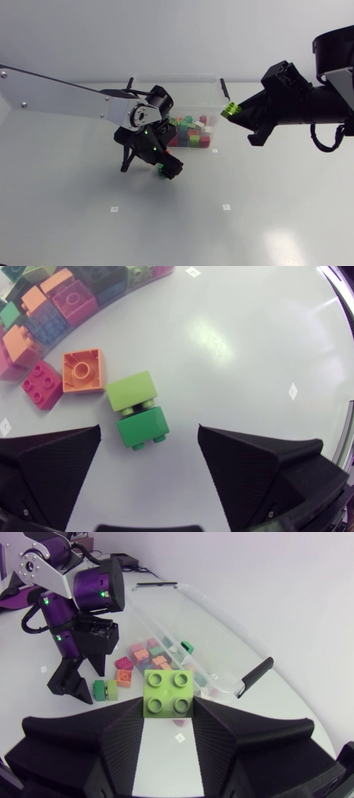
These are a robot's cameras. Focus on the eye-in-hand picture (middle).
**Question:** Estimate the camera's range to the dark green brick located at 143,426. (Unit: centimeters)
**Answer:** 10.7 cm.

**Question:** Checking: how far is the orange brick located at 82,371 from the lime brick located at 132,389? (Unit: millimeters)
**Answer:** 47 mm.

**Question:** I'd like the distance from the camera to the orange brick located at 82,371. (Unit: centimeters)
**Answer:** 11.4 cm.

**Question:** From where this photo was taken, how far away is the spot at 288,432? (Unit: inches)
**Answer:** 6.9 in.

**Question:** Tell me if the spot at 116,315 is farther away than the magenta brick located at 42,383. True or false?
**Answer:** True.

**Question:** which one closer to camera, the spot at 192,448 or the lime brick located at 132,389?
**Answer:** The lime brick located at 132,389.

